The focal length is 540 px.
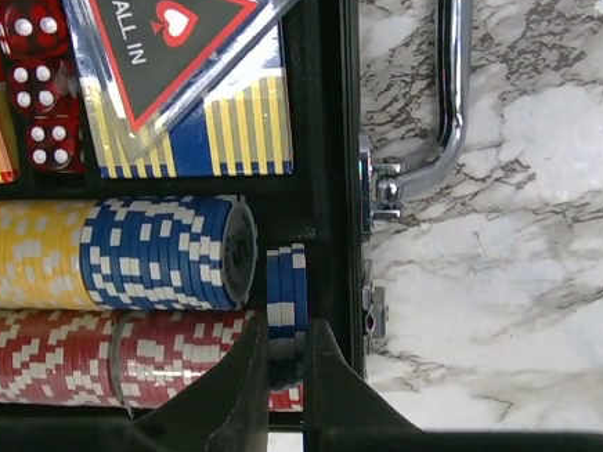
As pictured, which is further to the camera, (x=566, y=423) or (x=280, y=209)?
(x=566, y=423)

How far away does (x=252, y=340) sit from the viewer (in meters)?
0.12

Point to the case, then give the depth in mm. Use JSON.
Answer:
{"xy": [324, 91], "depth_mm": 156}

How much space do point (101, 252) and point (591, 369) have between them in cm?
19.8

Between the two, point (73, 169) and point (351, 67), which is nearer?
point (351, 67)

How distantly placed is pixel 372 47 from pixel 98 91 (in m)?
0.09

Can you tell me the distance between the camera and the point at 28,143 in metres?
0.19

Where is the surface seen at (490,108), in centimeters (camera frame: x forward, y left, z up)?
(18.8, -6.5, 4.0)

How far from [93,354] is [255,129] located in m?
0.10

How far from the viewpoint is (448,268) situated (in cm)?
21.2

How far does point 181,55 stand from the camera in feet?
0.52

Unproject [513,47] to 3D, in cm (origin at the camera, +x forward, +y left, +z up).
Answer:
(18.0, -7.0, 5.8)

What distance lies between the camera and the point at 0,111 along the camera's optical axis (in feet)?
0.61

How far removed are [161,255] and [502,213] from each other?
0.12 meters

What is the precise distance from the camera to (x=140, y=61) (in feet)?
0.53

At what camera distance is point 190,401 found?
8.7 centimetres

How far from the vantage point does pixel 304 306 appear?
138 mm

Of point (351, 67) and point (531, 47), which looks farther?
point (531, 47)
